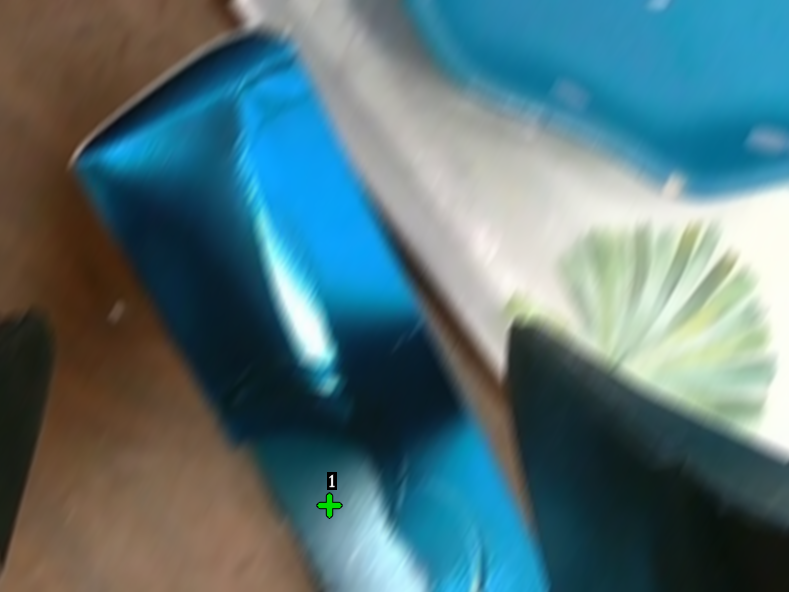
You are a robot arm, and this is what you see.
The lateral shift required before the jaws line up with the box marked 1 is 0.9 cm right.
